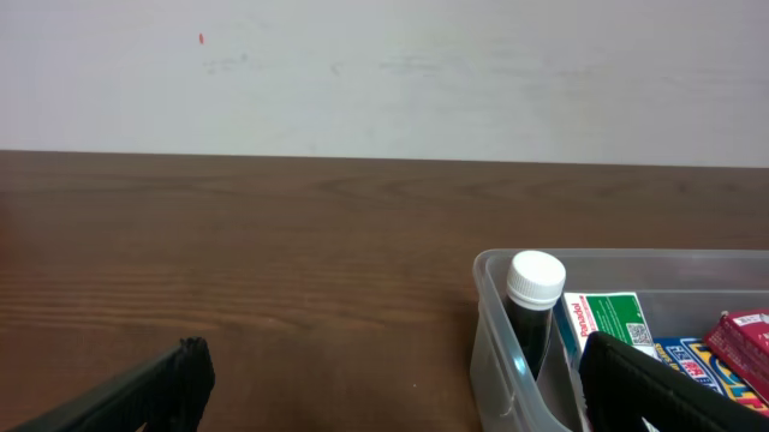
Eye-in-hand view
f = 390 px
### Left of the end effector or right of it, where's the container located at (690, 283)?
Right.

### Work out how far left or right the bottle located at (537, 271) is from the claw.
8.2 cm to the right.

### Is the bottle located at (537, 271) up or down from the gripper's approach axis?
Down.

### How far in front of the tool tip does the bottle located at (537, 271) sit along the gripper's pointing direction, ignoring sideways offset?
10.6 cm.

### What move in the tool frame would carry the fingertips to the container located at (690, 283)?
21.4 cm to the right, 9.0 cm down and 15.3 cm forward.

